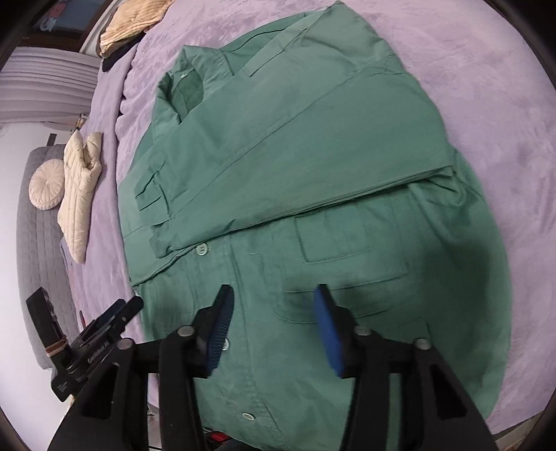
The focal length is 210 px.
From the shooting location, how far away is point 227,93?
20.7 centimetres

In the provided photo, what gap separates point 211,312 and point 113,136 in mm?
591

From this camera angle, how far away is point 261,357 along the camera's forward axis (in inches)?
6.95

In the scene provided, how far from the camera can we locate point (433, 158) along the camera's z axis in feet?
0.346

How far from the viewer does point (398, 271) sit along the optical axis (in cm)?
12.6

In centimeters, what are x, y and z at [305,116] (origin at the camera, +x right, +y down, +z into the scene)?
(2.9, -10.5, 16.3)

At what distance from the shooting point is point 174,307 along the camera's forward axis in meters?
0.260

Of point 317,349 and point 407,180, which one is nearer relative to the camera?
point 407,180

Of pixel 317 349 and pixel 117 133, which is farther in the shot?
pixel 117 133

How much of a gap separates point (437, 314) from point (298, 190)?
14.4 centimetres

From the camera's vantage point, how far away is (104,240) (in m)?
0.406

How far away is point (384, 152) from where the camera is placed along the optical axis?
0.128 m

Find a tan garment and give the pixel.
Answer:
[132, 20]

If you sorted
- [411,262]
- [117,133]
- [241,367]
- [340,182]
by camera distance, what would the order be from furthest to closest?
[117,133], [241,367], [340,182], [411,262]

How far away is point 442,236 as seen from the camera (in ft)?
0.357

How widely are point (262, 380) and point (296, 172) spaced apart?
0.193 meters

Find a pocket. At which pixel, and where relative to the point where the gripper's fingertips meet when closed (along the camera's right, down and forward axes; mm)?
(347, 239), offset (53, -35, 19)

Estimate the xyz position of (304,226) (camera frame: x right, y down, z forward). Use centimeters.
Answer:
(2.6, -0.8, 16.7)

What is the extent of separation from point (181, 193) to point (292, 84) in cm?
18.3
